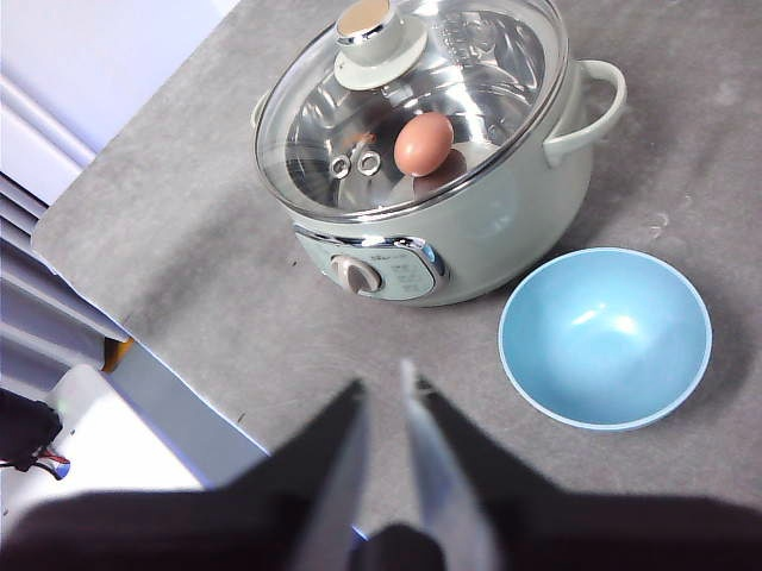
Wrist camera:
Operator: Measure how far the brown egg at (425, 143) sits above or below the gripper's centerline in the wrist view.
Robot: up: 0.02 m
Operator: Looking at the image, does the brown egg at (425, 143) sit to the right of the end effector?
Robot: yes
Operator: If the gripper were to line up with the plate at (606, 337), would it shift left or right?
Robot: right
Operator: Along the approach vector, what's the offset from the TCP to the brown egg at (425, 143)?
Robot: approximately 0.32 m
